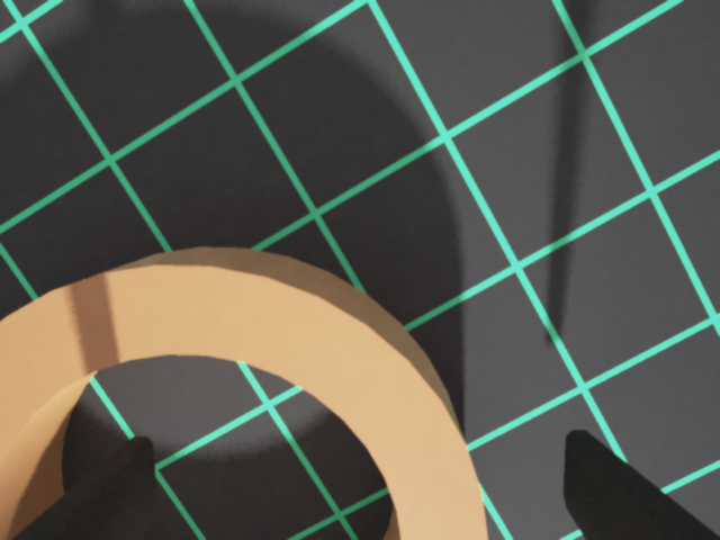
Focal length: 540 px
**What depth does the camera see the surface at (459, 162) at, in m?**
About 0.110 m

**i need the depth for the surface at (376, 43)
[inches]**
About 4.2 in

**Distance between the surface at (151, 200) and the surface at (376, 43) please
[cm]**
About 5.6 cm

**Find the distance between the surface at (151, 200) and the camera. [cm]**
About 11.3 cm

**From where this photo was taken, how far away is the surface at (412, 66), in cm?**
About 10.7 cm

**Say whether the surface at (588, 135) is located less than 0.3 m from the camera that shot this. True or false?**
True

